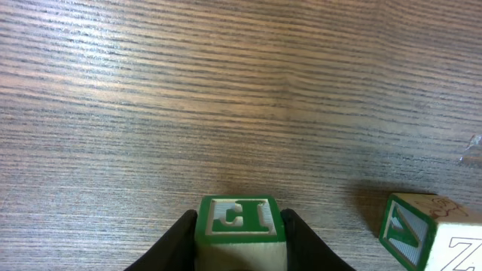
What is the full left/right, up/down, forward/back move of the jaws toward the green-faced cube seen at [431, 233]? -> right 8.0 centimeters, down 0.9 centimeters, forward 0.2 centimeters
